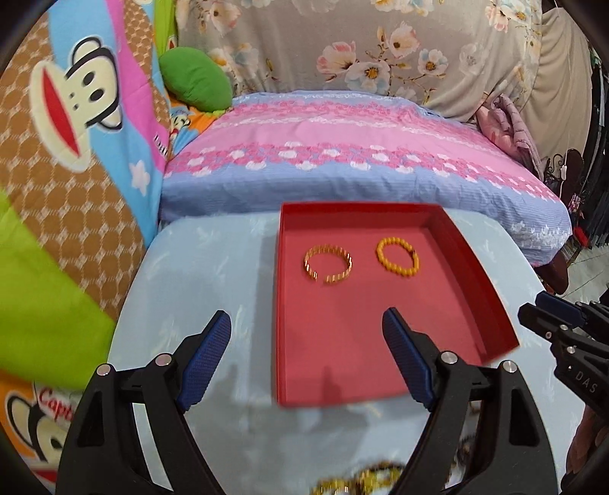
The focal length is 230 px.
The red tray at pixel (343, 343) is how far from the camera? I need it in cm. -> Roughly 21.9 cm.
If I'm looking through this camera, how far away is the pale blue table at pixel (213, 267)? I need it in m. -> Around 0.291 m.
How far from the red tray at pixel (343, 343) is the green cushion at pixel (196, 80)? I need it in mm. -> Estimated: 835 mm.
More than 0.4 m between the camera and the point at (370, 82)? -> yes
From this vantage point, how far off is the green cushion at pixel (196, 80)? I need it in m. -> Roughly 0.568 m.
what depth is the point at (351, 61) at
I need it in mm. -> The camera is 798 mm from the point at (351, 61).
